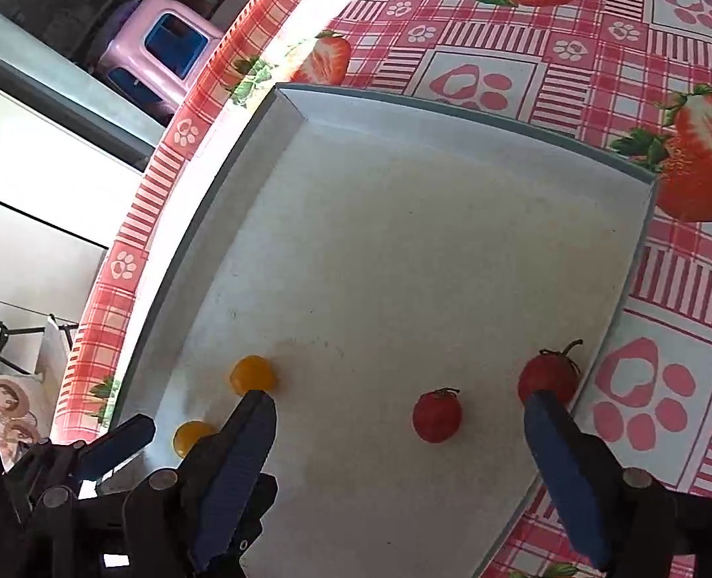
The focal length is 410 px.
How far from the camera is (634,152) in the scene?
151mm

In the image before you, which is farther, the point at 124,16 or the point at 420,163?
the point at 124,16

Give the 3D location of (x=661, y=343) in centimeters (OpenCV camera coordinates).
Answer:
(12.0, 2.2, 12.8)

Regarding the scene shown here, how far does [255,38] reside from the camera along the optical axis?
244 millimetres

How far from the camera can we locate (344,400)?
0.596 feet

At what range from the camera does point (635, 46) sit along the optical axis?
0.16 metres

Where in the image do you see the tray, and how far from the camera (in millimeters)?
[409,116], 183 millimeters

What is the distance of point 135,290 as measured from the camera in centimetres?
24.3

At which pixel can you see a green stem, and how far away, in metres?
[447, 391], 0.155 metres

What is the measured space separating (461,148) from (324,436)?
0.15 m

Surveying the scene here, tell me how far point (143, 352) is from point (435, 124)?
0.661 ft

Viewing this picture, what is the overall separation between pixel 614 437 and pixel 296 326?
0.15m

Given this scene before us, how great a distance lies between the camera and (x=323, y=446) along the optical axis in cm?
18.0

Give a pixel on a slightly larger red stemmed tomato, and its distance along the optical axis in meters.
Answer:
[547,374], 0.131 meters

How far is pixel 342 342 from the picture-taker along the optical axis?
0.622 feet

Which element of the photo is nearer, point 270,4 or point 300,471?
point 300,471

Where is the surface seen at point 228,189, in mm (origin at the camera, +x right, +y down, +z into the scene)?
(-75, -57, 224)

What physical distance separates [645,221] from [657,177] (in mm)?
18

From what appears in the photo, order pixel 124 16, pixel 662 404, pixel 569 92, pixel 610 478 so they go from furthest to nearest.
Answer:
pixel 124 16 > pixel 569 92 > pixel 662 404 > pixel 610 478

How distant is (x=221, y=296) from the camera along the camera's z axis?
234mm
